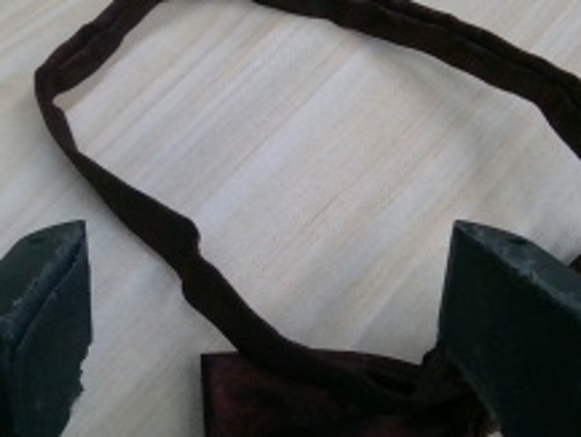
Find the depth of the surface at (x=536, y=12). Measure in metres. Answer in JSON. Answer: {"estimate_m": 0.205}
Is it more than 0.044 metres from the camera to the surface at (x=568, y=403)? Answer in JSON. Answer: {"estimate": true}
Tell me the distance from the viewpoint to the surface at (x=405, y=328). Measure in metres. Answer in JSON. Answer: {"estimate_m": 0.147}
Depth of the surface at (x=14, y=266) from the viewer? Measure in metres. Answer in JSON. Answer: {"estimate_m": 0.078}
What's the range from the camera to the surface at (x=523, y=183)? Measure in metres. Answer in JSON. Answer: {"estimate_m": 0.172}
